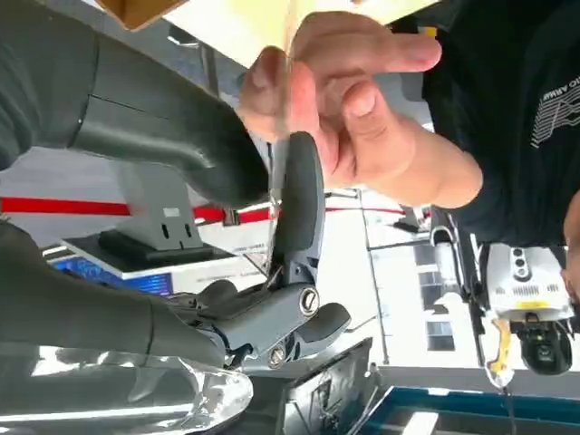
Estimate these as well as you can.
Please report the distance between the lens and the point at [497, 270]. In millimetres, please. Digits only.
1560
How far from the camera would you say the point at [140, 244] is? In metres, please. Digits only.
1.16
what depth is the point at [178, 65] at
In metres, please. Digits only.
2.03
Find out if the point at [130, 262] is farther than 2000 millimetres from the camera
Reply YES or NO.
NO
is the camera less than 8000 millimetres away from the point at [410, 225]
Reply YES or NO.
YES
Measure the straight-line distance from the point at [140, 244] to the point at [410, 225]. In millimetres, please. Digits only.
2624
